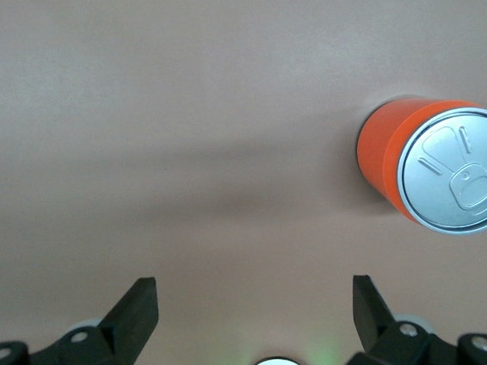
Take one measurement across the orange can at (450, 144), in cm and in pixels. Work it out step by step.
True size ≈ 16.1 cm
Edges: (414, 220), (470, 103)
Size in the image = √((470 - 414)² + (220 - 103)²) = 130 px
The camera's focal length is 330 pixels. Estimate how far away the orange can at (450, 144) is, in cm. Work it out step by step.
Depth = focal length × true size / size in the image = 330 × 16.1 / 130 = 40.9 cm
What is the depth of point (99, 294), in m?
0.702
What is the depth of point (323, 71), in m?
0.589
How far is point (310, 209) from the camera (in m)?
0.644
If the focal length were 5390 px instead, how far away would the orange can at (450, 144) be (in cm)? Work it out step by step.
Depth = focal length × true size / size in the image = 5390 × 16.1 / 130 = 667.5 cm
